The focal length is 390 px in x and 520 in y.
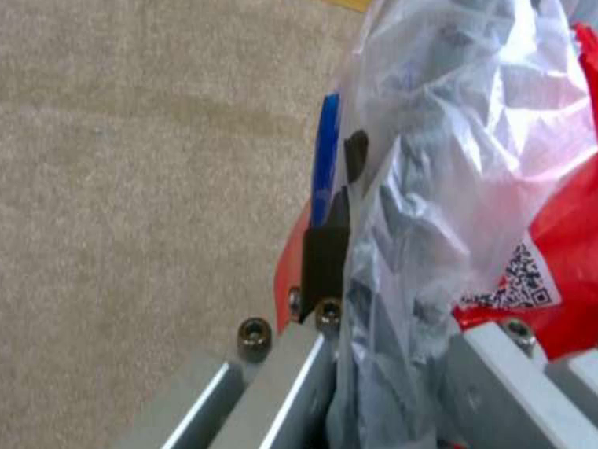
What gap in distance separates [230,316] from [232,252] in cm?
6.3

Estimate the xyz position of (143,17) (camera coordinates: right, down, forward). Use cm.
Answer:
(-22.0, -22.0, 55.3)

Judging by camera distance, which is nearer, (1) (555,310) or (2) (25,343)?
(1) (555,310)

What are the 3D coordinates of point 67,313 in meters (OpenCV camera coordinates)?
(-0.231, 0.066, 0.395)

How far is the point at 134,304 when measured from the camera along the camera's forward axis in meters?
0.422

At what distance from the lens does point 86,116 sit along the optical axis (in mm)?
473

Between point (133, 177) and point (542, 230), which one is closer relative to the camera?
point (542, 230)

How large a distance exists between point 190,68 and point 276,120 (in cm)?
13.4

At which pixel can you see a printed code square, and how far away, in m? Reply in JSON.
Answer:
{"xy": [533, 281], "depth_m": 0.136}

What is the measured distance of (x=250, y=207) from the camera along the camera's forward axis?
1.703ft

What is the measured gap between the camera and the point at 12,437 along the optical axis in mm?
346

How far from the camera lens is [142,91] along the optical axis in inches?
20.28

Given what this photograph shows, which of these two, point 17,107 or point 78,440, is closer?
point 78,440

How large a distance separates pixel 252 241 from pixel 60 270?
0.209 meters

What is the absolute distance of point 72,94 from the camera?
1.558 ft

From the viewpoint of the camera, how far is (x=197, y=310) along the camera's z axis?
1.458 ft

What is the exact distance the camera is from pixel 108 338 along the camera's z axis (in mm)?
400
